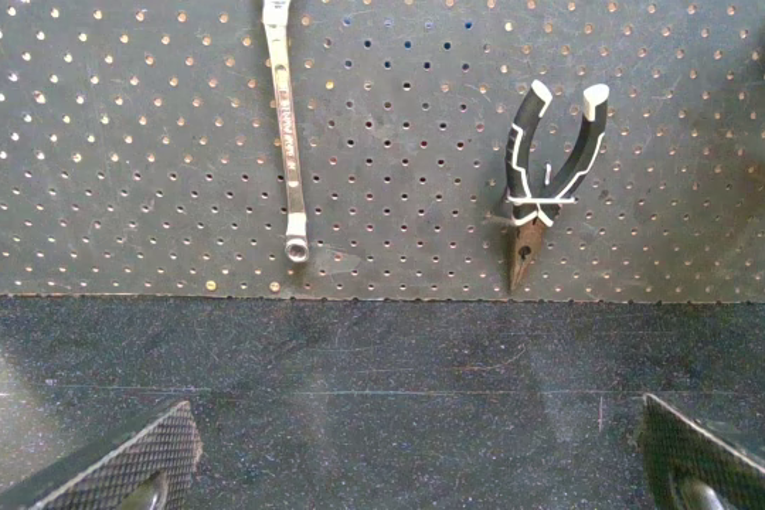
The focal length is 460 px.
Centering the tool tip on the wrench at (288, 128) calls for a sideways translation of 9.5 cm to the left.
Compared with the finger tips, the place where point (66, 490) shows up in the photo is lower.
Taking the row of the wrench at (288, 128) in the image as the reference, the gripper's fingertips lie below it.
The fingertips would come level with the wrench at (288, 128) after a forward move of 23.6 cm.
